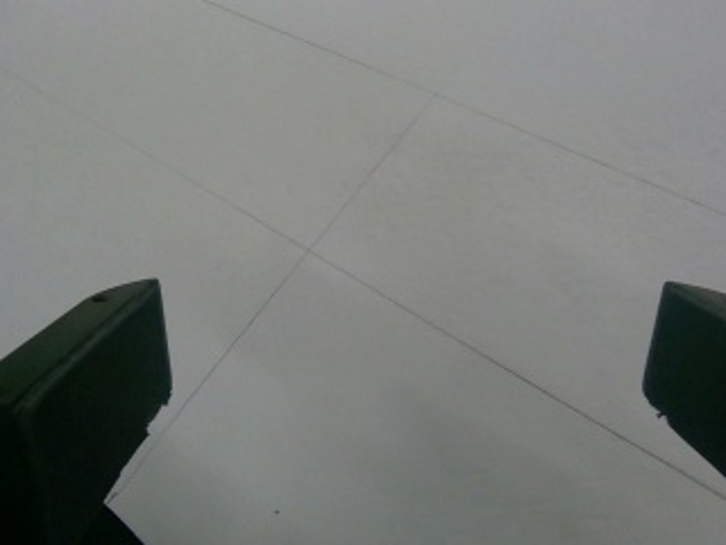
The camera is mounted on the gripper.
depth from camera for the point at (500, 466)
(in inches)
6.0
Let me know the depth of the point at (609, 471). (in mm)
148
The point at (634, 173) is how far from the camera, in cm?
19.1
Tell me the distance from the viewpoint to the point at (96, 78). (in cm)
24.9
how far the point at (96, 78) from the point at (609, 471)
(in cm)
28.2
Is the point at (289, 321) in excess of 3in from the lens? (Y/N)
Y
